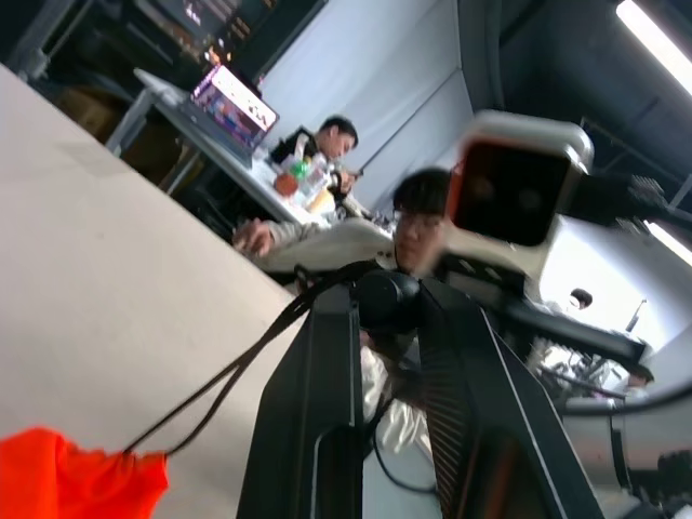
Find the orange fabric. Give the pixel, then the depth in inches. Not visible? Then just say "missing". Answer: (64, 476), 8.1 inches
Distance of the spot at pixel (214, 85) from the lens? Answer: 56.3 inches
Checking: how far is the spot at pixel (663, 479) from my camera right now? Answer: 10.3 inches
